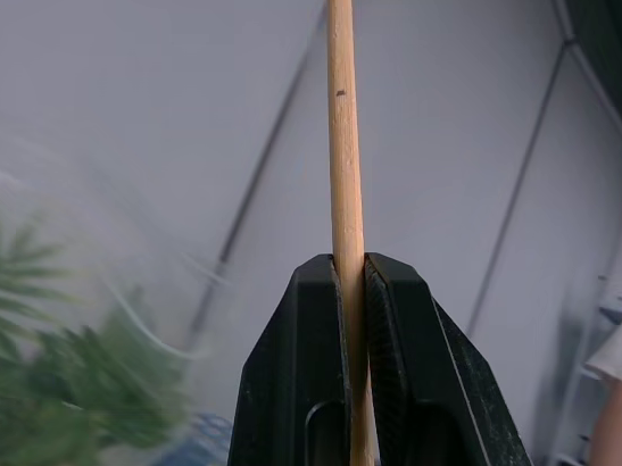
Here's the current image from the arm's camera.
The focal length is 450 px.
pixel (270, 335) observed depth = 71 millimeters
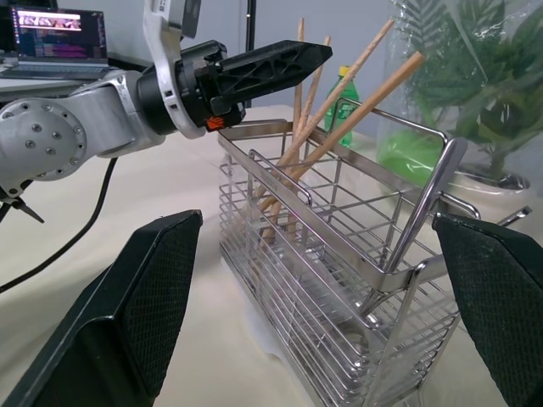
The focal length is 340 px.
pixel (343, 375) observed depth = 212 millimeters
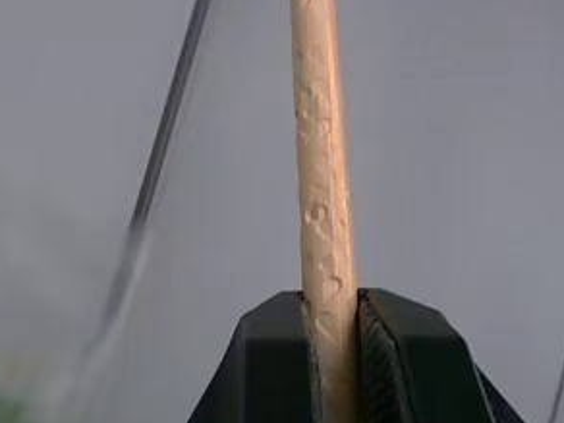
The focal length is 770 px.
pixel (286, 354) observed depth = 74 millimeters
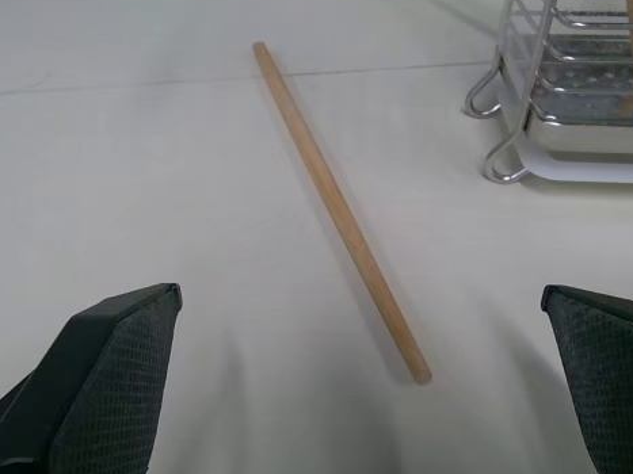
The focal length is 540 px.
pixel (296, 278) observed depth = 164 millimeters
